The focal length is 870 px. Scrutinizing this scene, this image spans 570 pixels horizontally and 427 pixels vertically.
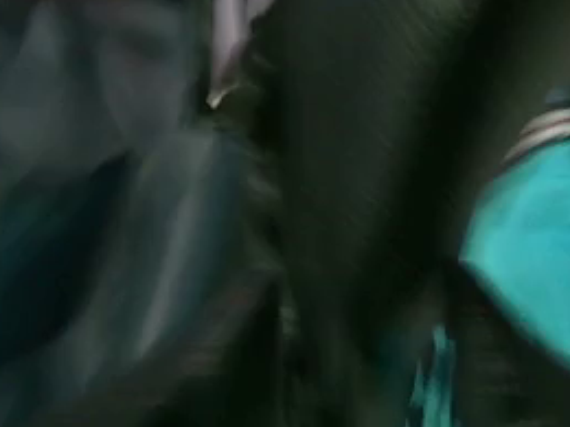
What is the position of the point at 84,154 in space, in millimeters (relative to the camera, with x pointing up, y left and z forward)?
(40, 130, 588)

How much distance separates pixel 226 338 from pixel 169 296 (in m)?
0.49

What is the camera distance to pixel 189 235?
60.6cm

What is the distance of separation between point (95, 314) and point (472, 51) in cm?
54.1

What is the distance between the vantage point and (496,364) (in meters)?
0.10

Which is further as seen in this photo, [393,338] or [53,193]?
[53,193]

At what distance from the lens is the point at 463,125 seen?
112 millimetres

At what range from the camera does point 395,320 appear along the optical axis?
5.25 inches

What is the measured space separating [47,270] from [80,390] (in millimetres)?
92

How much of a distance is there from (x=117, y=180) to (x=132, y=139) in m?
0.03

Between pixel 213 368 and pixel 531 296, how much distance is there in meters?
0.34

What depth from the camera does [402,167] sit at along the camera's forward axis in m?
0.12

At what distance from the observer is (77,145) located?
1.928 ft

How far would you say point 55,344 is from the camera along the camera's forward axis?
24.22 inches

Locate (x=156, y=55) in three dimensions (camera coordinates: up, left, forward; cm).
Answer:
(11.1, 8.8, 61.7)

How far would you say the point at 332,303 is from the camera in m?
0.14

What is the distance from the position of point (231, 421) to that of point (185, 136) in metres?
0.52

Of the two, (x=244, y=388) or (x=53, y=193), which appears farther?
(x=53, y=193)

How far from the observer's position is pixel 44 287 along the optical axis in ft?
1.95

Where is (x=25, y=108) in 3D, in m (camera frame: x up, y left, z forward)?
(0.068, 0.164, 0.575)
